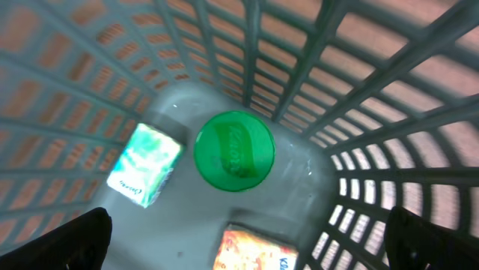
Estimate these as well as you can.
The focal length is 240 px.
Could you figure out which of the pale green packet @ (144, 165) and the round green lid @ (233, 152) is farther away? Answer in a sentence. Looking at the pale green packet @ (144, 165) and the round green lid @ (233, 152), the one further back is the pale green packet.
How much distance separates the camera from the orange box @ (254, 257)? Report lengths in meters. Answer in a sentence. The distance from the camera to the orange box @ (254, 257) is 0.235 meters.
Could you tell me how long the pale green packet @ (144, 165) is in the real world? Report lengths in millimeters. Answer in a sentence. The overall length of the pale green packet @ (144, 165) works out to 76 millimeters.
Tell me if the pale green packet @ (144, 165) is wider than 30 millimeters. yes
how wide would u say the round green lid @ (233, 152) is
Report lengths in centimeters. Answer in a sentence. The span of the round green lid @ (233, 152) from edge to edge is 6.1 centimeters.
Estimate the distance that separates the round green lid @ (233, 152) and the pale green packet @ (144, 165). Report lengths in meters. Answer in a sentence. The straight-line distance between the round green lid @ (233, 152) and the pale green packet @ (144, 165) is 0.120 meters.
